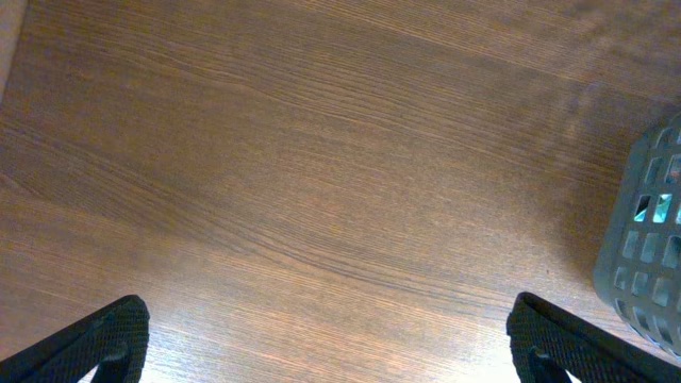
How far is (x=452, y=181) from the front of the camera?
1.204 ft

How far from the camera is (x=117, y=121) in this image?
0.374m

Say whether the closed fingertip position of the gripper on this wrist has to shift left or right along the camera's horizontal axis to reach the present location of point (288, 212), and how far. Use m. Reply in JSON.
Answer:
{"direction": "left", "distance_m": 0.056}

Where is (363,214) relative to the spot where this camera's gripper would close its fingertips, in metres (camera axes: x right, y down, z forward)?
(0.023, -0.011, 0.273)

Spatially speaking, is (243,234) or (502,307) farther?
(243,234)

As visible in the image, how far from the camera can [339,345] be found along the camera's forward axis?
0.368 metres

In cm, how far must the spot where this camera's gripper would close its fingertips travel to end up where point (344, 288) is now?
28.2

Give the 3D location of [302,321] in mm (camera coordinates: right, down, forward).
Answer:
(-42, 138, 369)

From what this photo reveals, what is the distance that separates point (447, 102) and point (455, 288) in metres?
0.198

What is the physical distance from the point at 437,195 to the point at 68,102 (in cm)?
41.5

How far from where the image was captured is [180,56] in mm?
374

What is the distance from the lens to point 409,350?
1.204ft

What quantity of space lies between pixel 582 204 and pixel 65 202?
1.834ft

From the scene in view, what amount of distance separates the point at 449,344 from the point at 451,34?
0.331m

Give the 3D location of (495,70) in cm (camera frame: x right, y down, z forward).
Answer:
(16.3, -13.0, 36.7)

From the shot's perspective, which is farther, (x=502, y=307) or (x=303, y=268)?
(x=303, y=268)

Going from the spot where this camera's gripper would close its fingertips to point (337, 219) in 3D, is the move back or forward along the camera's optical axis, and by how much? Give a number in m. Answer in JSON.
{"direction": "forward", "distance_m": 0.274}

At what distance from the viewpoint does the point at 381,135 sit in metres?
0.369

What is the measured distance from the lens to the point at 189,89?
37.3 cm

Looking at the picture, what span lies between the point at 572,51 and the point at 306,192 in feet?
1.054

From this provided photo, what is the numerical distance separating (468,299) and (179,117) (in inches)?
14.46

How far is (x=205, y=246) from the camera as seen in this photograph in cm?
37.1

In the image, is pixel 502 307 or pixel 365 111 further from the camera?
pixel 365 111

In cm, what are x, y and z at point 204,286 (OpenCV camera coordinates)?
(-14.8, 10.1, 37.1)

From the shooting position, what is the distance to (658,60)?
363mm
